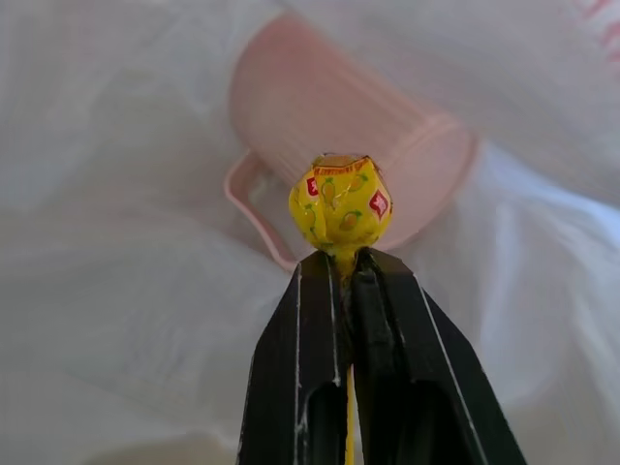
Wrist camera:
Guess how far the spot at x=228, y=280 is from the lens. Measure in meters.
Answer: 0.172 meters
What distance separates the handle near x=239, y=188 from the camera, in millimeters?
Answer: 204 millimeters
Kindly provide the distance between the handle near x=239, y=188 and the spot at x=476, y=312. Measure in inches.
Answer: 5.0 inches
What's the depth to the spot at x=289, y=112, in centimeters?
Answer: 17.3 centimeters
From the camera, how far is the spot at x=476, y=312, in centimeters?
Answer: 15.2 centimeters
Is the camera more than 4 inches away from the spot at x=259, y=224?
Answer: yep
